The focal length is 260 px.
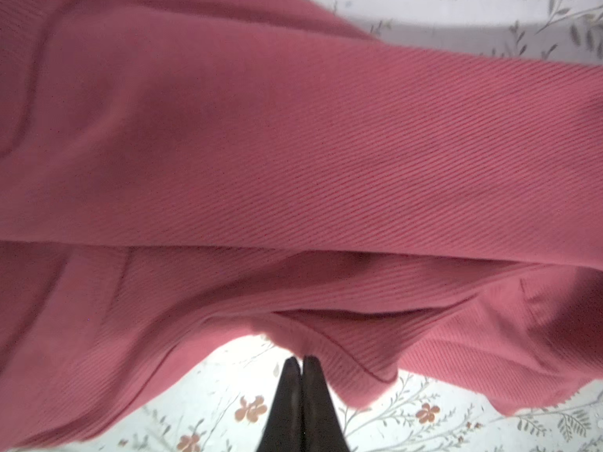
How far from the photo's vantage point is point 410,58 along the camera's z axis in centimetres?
10.0

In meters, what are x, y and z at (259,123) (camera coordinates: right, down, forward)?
(-0.016, -0.035, 0.097)

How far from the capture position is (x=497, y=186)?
0.335 feet

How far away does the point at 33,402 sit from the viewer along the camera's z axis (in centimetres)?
11.0

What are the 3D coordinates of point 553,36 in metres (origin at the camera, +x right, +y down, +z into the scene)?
(0.116, -0.082, 0.119)

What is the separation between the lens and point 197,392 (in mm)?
132

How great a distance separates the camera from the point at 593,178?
107 mm

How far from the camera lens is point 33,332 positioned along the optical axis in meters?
0.106

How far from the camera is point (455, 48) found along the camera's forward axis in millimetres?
115

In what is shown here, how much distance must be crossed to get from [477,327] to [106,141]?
174mm

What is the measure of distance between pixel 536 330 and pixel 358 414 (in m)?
0.102

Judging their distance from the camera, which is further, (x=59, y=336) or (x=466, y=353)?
(x=466, y=353)

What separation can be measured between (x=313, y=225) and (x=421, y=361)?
0.093 m

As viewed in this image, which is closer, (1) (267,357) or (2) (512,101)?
(2) (512,101)

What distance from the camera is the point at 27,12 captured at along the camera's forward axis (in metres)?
0.091

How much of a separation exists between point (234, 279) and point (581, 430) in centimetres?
23.4

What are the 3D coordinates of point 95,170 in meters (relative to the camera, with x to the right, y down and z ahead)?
(-0.073, -0.018, 0.095)

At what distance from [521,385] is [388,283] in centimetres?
10.4

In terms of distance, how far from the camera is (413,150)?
9.9 cm

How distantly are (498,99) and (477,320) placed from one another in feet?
0.305

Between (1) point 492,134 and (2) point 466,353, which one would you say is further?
(2) point 466,353
